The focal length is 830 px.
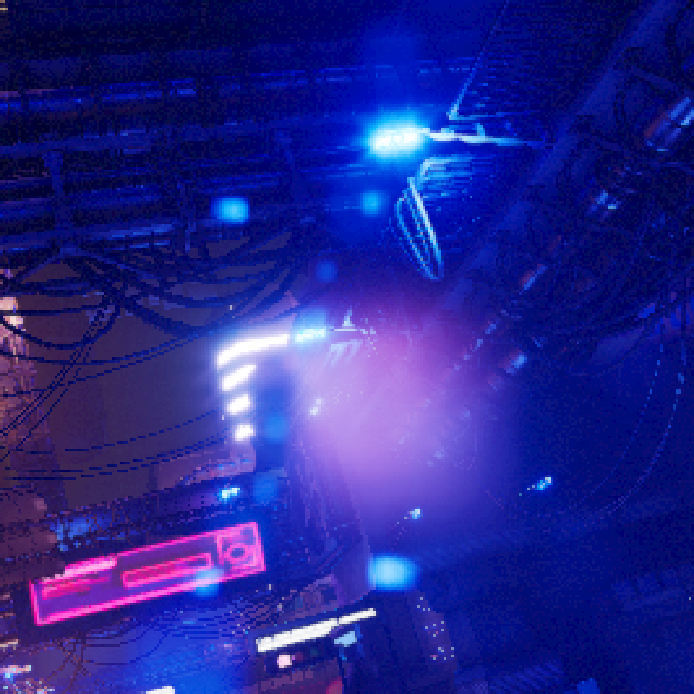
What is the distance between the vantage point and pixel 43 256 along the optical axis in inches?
655

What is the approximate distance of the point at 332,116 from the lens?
19.3 metres

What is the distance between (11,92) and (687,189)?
13.9 m

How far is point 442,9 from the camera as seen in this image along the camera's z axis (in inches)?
828

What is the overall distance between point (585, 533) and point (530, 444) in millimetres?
3784

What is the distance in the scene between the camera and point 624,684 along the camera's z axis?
2773 centimetres

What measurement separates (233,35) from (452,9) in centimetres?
566

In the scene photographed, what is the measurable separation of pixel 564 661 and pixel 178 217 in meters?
20.7

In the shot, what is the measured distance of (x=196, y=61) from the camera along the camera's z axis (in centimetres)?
1943

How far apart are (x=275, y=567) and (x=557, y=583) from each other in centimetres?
1995

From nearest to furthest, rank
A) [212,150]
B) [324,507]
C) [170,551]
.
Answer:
[212,150], [324,507], [170,551]

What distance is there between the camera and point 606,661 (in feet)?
93.9

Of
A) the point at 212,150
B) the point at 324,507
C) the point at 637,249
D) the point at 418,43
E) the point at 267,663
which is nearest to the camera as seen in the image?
the point at 637,249

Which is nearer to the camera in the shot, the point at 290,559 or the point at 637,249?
the point at 637,249

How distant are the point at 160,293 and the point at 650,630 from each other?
20.6m

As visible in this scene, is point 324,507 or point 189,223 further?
point 324,507

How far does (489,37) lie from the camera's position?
40.5 ft

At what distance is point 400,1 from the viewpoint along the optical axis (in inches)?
792

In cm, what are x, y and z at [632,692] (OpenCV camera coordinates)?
(916, 1122, 2739)

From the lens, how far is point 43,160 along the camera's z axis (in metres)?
17.1

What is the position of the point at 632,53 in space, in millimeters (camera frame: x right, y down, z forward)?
(4317, -4475, 13149)

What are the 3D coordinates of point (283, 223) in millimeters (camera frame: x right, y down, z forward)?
(-1487, -2757, 18668)

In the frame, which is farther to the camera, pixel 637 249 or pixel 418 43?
pixel 418 43
